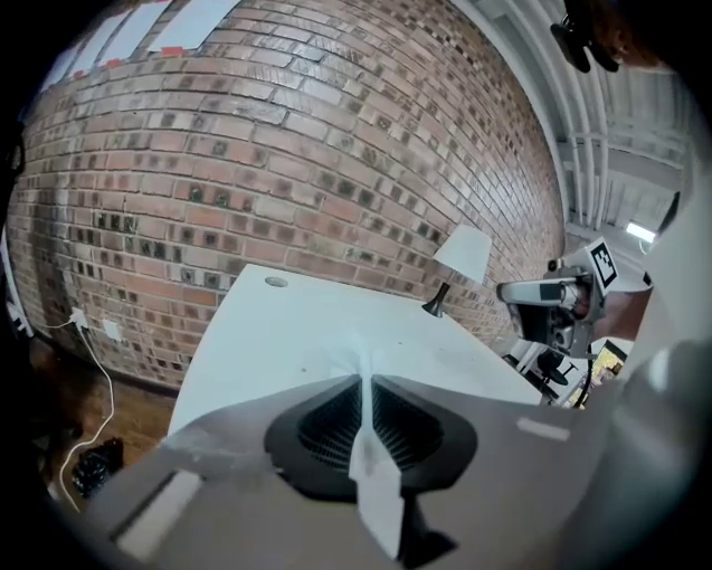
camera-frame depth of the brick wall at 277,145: 351 mm
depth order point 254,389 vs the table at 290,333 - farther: The table at 290,333
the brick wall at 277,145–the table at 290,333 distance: 462 mm
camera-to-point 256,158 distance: 346 mm
